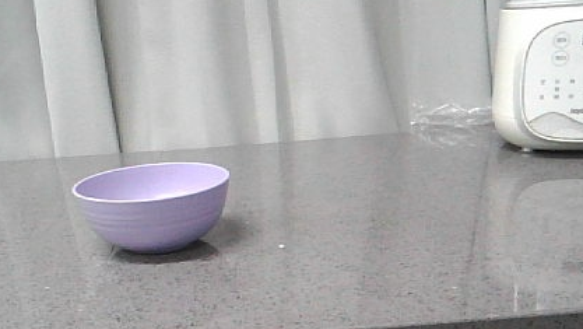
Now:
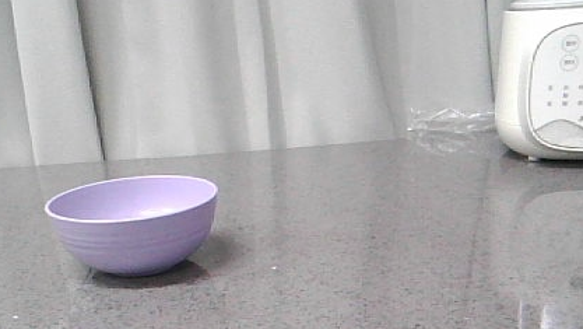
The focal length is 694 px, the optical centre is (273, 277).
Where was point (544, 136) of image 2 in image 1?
[537, 128]
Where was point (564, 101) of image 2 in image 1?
[555, 95]
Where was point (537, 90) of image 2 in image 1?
[530, 84]
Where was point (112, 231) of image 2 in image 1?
[134, 210]
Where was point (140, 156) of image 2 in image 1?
[155, 148]
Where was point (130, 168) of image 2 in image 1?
[146, 159]
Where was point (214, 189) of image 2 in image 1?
[226, 174]
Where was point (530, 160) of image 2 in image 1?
[524, 151]
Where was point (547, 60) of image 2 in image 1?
[539, 56]
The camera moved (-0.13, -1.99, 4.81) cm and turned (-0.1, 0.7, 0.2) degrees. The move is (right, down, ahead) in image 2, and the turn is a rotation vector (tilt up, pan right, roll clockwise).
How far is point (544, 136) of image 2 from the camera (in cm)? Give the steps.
Same point in image 1: (537, 128)
Lens distortion: small
With the camera's turn undone = (537, 128) rotated by (0.1, -0.7, -0.2) degrees = (527, 127)
Parallax in x = 527 - 544 = -17 px
Pixels from centre = 527 - 273 = 254 px
Depth = (focal length × move right - pixels from centre × move ahead) / parallax = (694 × (-0.13) - 254 × 4.81) / (-17) = (-90.22 - 1221.74) / (-17) = -1311.96 / (-17) = 77.2 cm
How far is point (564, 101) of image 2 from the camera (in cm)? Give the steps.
Same point in image 1: (555, 95)
Lens distortion: small
With the camera's turn undone = (555, 95) rotated by (0.1, -0.7, -0.2) degrees = (545, 94)
Parallax in x = 545 - 564 = -19 px
Pixels from centre = 545 - 273 = 272 px
Depth = (focal length × move right - pixels from centre × move ahead) / parallax = (694 × (-0.13) - 272 × 4.81) / (-19) = (-90.22 - 1308.32) / (-19) = -1398.54 / (-19) = 73.6 cm
